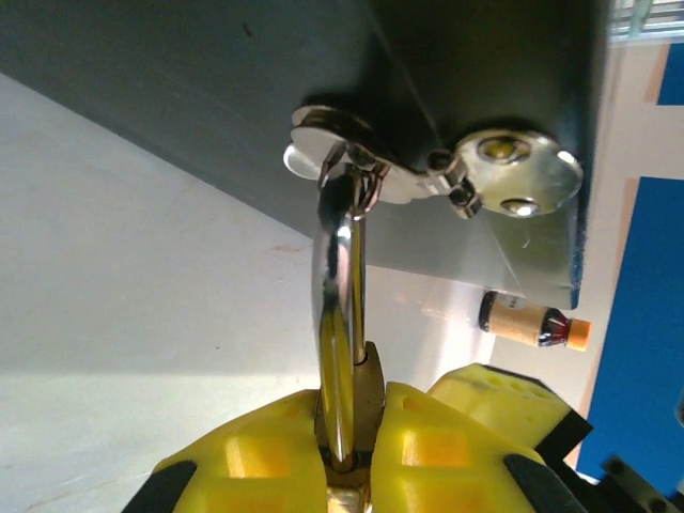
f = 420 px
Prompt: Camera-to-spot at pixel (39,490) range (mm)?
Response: Around 91 mm.

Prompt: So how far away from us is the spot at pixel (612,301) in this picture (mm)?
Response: Around 575 mm.

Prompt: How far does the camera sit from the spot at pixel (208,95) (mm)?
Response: Around 65 mm.

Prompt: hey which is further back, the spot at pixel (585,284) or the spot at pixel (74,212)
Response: The spot at pixel (585,284).

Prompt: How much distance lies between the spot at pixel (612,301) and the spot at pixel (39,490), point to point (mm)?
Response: Around 653 mm.

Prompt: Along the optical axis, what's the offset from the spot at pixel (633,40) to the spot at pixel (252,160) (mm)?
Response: Around -545 mm.

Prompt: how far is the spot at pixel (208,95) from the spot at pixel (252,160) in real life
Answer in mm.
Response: Around 24 mm.

